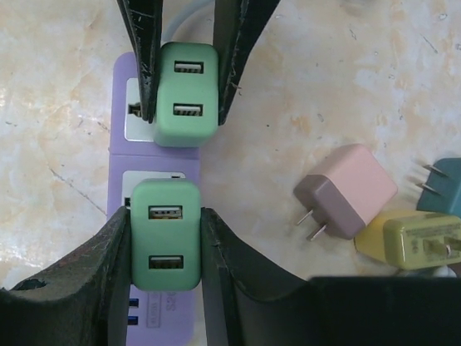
Q: Is the green USB plug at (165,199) wider than what fits between fingers that open to 3.7 centimetres?
A: no
Q: Which direction in the image, down or up, should the green USB plug be moved toward the purple socket strip?
A: down
Q: Is the green USB plug farther from the camera than the purple socket strip? Answer farther if so, closer if not.
A: closer
